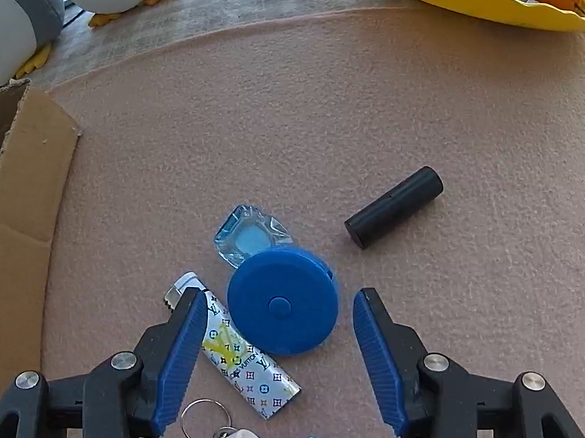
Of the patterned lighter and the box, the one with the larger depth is the box.
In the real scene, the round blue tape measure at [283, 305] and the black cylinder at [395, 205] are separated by 7cm, point to point.
